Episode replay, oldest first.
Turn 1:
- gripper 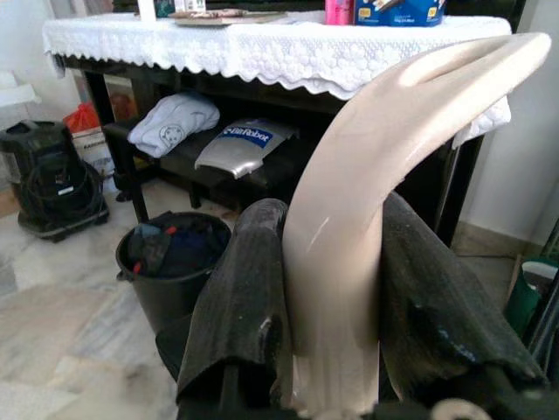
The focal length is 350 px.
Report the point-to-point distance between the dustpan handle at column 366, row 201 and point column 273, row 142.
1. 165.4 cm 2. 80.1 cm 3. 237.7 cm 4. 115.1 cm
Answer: 2
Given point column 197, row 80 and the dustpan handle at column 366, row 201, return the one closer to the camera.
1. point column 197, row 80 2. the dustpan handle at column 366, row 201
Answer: 2
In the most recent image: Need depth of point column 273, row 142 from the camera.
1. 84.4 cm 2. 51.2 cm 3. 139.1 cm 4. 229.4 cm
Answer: 1
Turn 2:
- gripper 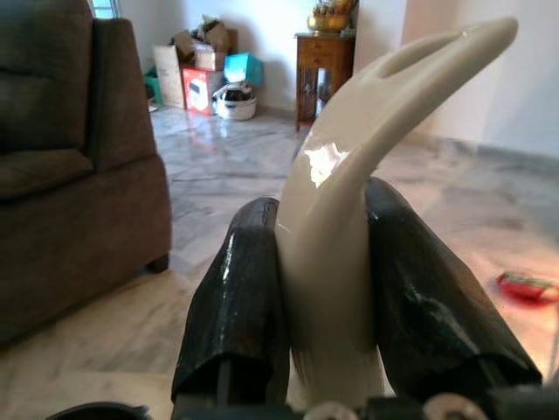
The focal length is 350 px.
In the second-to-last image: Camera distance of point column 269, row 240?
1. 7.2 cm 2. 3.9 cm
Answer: 1
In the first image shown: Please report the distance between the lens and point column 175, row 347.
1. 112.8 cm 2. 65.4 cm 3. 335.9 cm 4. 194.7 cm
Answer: 2
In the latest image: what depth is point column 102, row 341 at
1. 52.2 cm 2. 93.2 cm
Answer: 2
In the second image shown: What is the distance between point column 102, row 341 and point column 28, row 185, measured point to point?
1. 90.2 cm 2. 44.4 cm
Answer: 2
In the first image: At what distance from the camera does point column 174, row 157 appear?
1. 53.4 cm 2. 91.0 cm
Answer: 2
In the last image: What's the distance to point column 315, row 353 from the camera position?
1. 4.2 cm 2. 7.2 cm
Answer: 2
